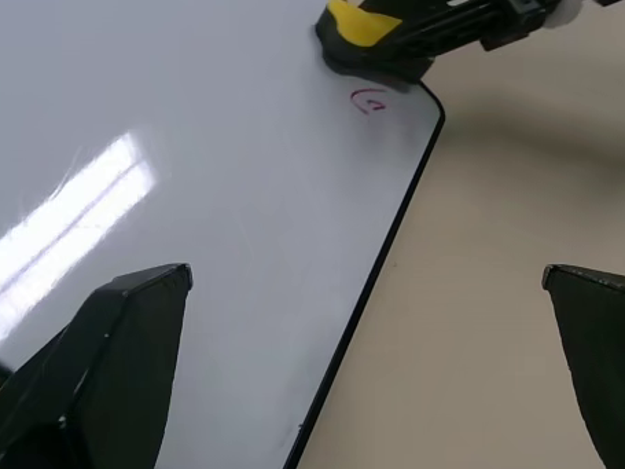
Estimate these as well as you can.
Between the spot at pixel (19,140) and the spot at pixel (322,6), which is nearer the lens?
the spot at pixel (19,140)
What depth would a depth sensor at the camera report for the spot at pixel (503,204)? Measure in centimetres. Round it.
approximately 29cm
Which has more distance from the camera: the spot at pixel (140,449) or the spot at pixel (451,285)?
the spot at pixel (451,285)
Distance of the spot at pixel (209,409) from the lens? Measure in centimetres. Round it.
approximately 17cm
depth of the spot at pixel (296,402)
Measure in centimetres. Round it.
approximately 19cm
